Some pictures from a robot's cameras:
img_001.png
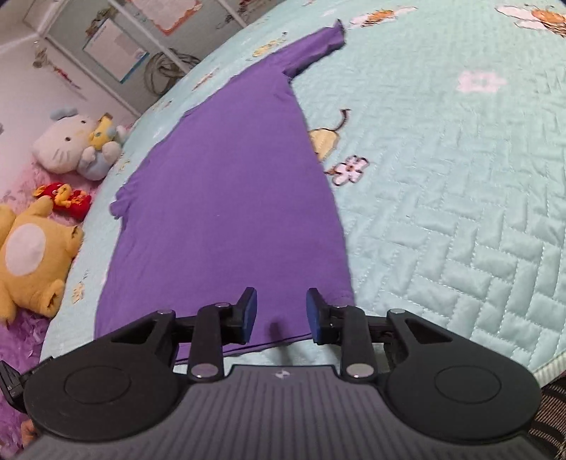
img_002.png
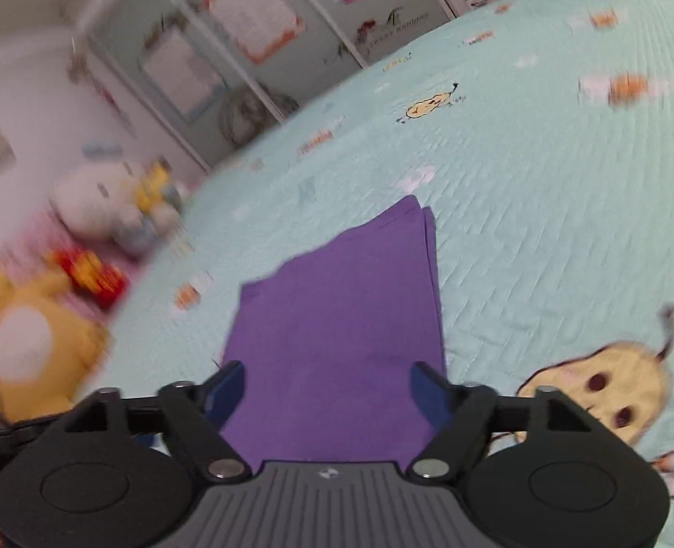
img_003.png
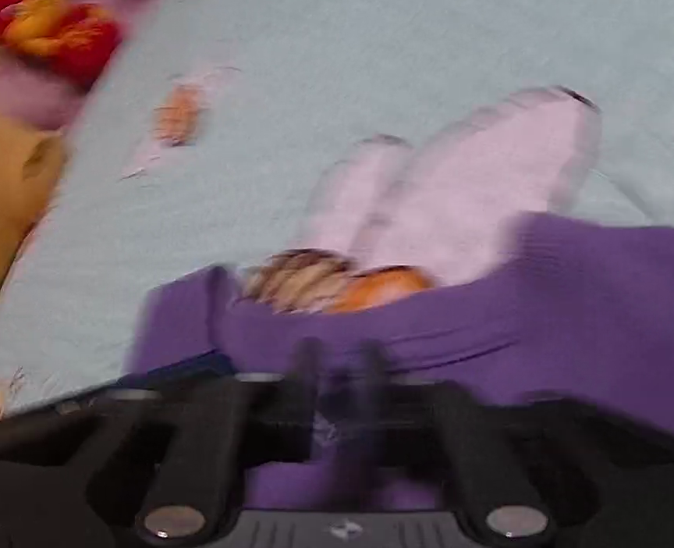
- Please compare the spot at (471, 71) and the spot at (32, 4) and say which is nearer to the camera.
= spot at (471, 71)
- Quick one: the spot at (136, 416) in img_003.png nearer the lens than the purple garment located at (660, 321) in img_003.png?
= Yes.
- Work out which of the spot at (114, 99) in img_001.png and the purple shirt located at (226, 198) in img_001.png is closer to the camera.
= purple shirt located at (226, 198) in img_001.png
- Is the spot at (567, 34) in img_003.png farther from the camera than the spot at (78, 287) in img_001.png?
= No.
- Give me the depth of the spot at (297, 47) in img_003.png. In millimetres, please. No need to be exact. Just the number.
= 376
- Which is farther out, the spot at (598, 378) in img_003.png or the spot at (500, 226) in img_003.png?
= spot at (500, 226) in img_003.png
